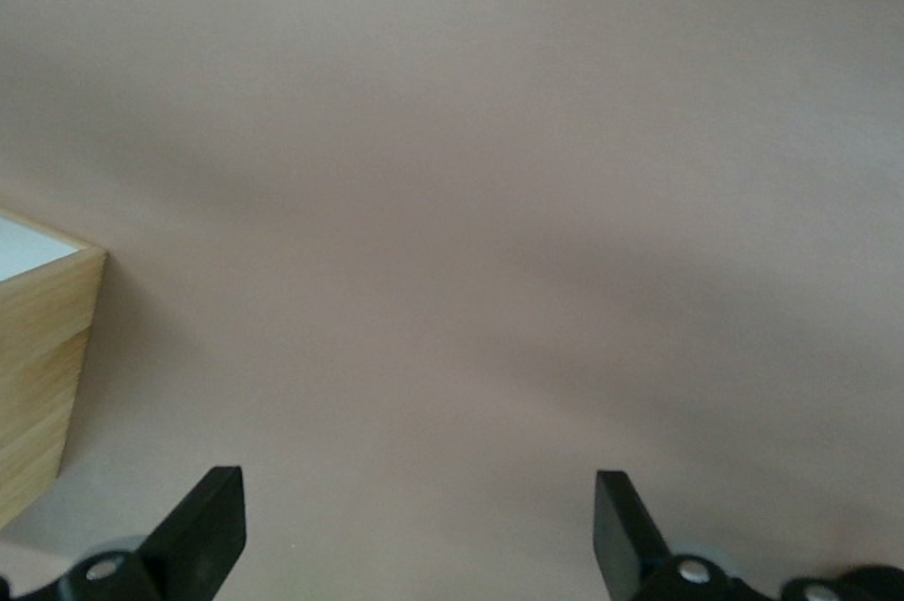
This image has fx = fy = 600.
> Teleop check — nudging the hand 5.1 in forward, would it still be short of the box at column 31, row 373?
Yep.
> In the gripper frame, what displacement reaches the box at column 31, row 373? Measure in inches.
left 12.7, down 2.3, forward 11.6
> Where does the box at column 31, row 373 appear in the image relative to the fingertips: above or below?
Above.
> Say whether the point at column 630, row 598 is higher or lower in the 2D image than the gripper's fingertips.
Lower.
